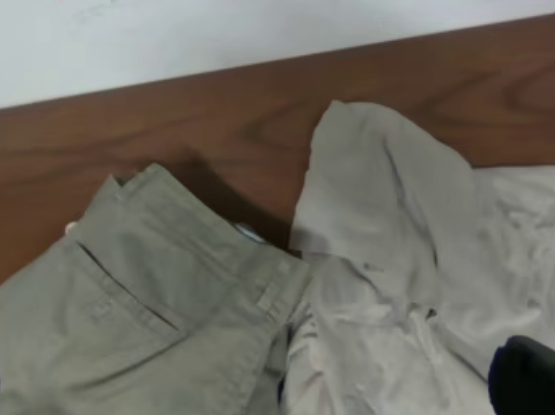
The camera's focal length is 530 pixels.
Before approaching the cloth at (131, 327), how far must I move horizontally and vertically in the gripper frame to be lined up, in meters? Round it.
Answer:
Move the gripper 0.09 meters left and 0.23 meters down.
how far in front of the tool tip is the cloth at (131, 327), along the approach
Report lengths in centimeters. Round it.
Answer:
Estimated 26 centimeters.
